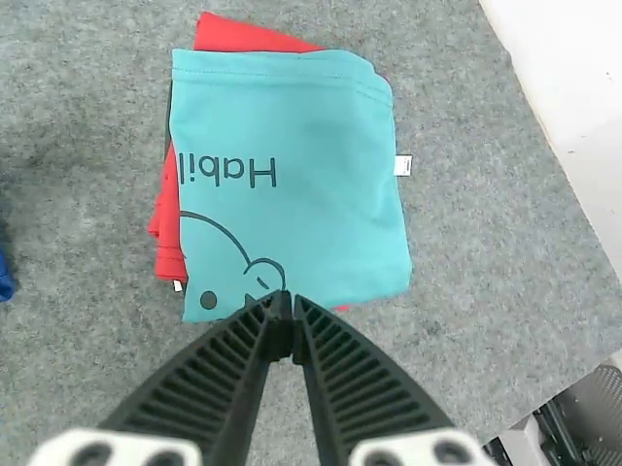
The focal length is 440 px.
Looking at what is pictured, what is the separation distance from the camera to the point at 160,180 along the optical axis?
1.060ft

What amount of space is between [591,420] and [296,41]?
1050 millimetres

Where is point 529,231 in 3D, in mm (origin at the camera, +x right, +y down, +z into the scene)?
(191, -2, 403)

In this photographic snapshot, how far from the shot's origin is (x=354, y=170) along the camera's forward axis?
285 millimetres

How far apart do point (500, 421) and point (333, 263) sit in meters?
0.215

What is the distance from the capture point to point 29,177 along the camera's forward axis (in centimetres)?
29.9

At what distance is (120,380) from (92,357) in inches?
0.92

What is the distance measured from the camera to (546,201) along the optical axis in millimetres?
413

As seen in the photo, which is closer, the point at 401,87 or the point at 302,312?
the point at 302,312

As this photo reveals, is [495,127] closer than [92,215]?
No

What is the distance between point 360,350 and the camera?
0.104m

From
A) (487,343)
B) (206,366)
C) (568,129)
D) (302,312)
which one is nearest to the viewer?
(206,366)

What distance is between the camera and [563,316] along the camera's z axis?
15.67 inches

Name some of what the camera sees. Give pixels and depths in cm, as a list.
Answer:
- teal shirt (286, 176): 27.7 cm
- red shirt (244, 35): 29.0 cm

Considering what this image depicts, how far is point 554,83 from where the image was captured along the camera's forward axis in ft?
1.344

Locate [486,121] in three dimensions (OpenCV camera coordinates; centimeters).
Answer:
(15.4, -10.4, 41.0)

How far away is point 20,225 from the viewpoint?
0.963 feet

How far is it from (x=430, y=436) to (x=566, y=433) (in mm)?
1160
